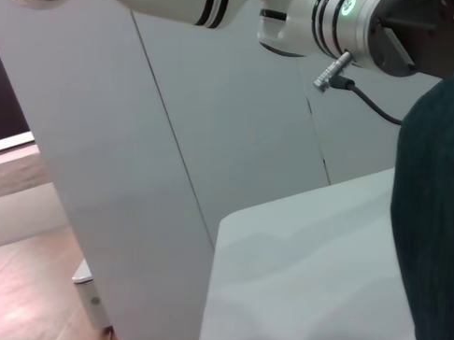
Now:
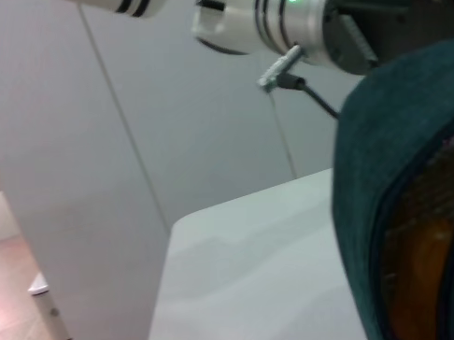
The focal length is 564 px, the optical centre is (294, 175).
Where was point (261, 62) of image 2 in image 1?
[302, 70]
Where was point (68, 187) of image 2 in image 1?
[116, 182]
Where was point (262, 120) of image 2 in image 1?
[301, 125]
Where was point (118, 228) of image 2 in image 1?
[160, 223]
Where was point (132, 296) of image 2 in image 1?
[170, 288]
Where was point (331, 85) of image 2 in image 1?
[369, 94]
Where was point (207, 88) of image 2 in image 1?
[251, 93]
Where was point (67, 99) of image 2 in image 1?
[120, 99]
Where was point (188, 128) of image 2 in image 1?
[230, 131]
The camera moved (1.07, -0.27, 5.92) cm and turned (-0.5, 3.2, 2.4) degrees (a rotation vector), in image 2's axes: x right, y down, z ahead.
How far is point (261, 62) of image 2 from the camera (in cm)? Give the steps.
Same point in image 1: (302, 70)
Lens distortion: small
With the camera's turn undone = (302, 70) rotated by (0.5, -3.2, -2.4) degrees = (266, 65)
Disparity in x = 266 - 261 = 5 px, too small to triangulate
Depth ≈ 138.3 cm
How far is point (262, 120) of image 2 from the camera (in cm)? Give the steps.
Same point in image 1: (301, 125)
Lens distortion: small
With the camera's turn undone = (301, 125) rotated by (0.5, -3.2, -2.4) degrees = (267, 120)
Disparity in x = 267 - 262 = 5 px, too small to triangulate
Depth ≈ 143.5 cm
